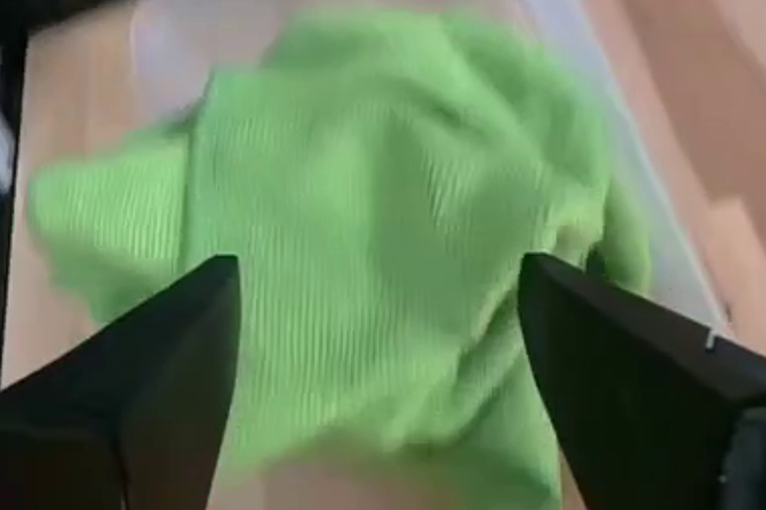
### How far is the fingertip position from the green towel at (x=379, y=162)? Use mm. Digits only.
88

